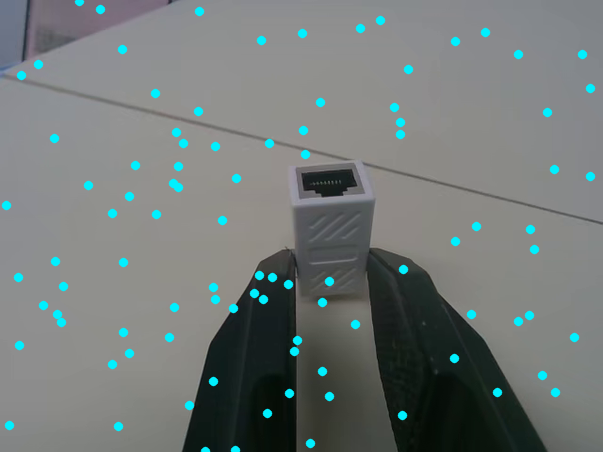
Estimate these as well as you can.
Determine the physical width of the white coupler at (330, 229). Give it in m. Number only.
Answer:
0.02
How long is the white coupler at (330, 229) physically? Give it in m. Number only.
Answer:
0.04
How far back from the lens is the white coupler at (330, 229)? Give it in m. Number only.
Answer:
0.09
